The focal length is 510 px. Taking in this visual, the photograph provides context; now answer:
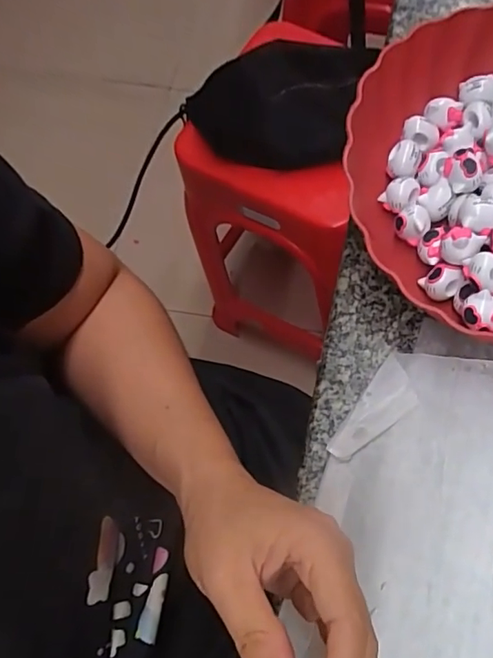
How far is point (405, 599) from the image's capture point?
9.64 inches

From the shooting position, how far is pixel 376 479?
278 millimetres

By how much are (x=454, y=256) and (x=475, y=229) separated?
22 millimetres

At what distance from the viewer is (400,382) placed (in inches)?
11.45

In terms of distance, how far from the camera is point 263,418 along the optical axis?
419mm

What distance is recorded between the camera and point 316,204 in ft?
2.298

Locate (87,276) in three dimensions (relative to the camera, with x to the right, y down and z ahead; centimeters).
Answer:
(-8.5, -2.4, 34.2)

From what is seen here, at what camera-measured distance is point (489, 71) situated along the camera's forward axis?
0.369 meters

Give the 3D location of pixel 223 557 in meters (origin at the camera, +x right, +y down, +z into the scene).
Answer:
(-0.006, 0.093, 0.197)

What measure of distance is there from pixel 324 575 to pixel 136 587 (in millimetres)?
173

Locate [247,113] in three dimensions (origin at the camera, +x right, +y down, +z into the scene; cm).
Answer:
(2.3, -28.4, 77.7)

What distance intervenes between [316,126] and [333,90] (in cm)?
5.0

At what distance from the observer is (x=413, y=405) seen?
0.286 meters

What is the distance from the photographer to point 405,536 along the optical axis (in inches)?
10.18

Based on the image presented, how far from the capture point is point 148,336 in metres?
0.345
